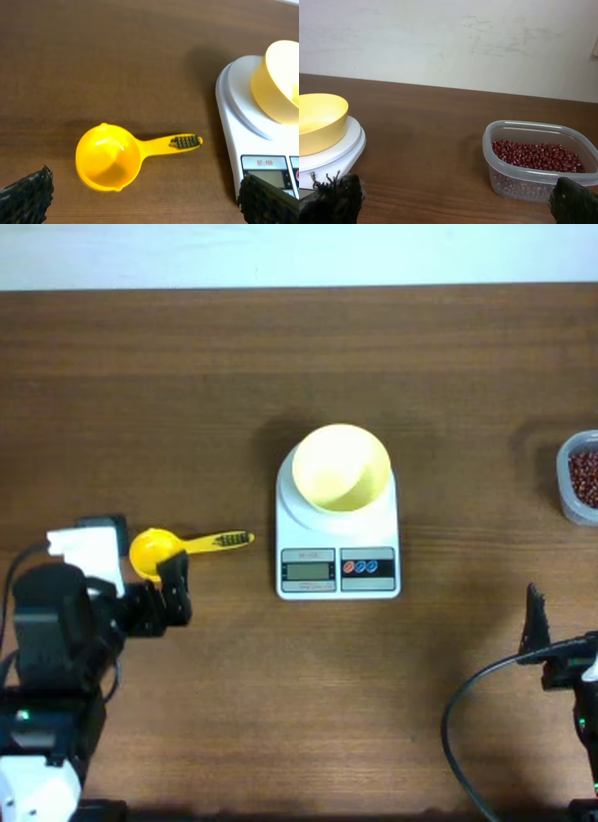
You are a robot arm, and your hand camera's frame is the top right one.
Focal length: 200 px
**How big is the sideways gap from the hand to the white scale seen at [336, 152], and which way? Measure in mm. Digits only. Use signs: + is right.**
-180

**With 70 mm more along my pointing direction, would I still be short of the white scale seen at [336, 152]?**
yes

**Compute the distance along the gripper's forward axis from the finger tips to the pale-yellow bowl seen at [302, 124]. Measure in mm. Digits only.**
219

